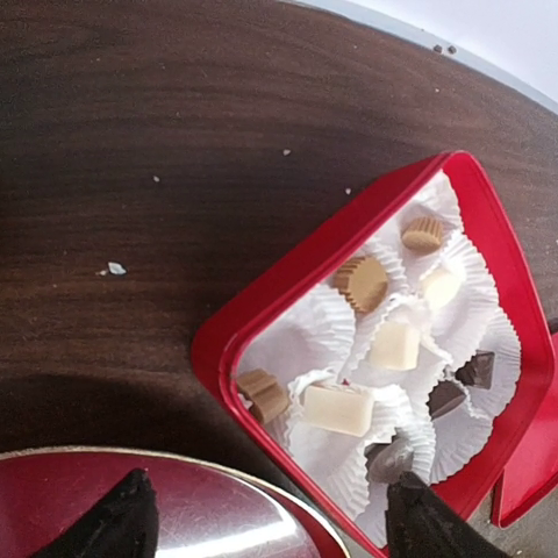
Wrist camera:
Based on this wrist cam shot, is the red box located at (220, 342) left of where the TCP is now? Write 1 for yes and 0 for no. Answer: 1
Find: distance between gripper tips and the tan chocolate located at (424, 231). Answer: 7.1 inches
Along the gripper's forward direction, how far do the fingertips have left to the red box located at (220, 342)? Answer: 2.5 inches
